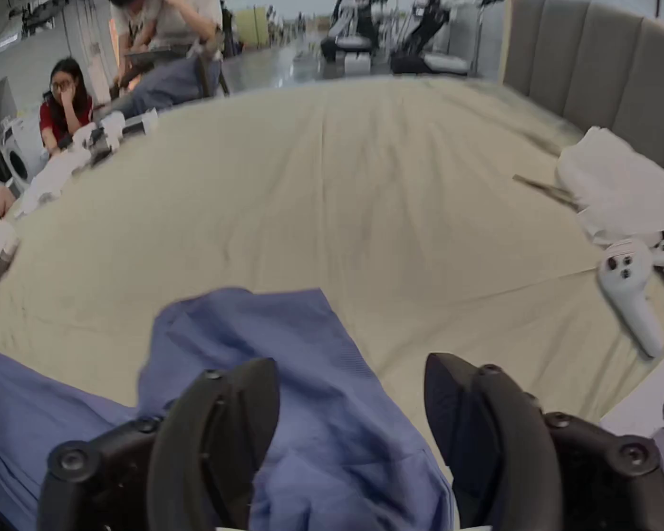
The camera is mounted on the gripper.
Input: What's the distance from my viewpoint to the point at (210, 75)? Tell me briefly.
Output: 99.7cm or so.
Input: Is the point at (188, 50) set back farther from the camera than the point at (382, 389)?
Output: yes
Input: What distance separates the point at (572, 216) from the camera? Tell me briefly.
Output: Roughly 25.5cm.
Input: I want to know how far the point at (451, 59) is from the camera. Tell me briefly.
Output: It's roughly 170.4cm from the lens.
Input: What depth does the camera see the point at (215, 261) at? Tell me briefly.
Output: Looks like 26.7cm.
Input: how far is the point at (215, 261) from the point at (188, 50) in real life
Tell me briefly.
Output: I get 131.4cm.
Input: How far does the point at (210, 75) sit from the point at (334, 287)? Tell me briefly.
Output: Close to 132.8cm.
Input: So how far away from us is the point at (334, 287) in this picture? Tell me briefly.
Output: Approximately 23.6cm.
